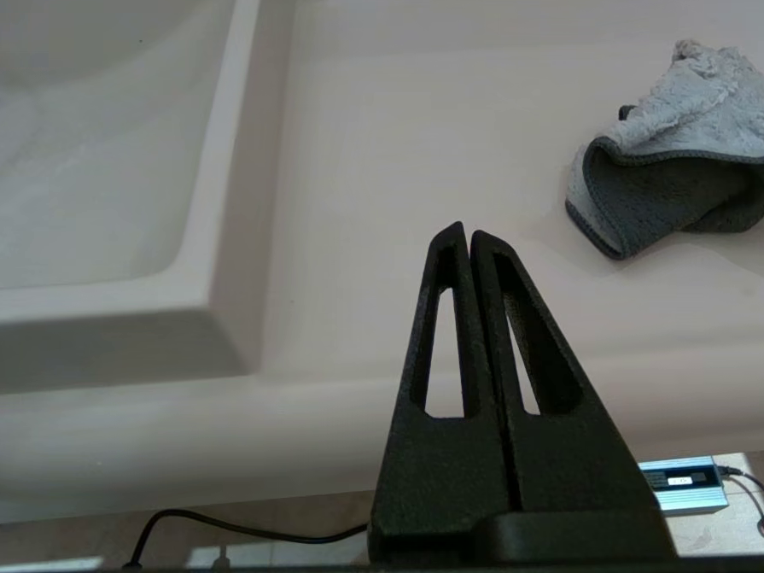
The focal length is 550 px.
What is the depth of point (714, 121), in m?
0.251
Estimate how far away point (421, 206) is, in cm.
28.9
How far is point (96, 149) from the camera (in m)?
0.368
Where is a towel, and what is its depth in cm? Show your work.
Position in the image: (694, 164)
Edge pixels: (690, 40), (706, 231)
Size in pixels = √((706 - 690)² + (231 - 40)²) = 192 px
True size ≈ 9.3 cm
Depth = focal length · true size / size in pixels = 550 · 9.3 / 192 = 26.6 cm
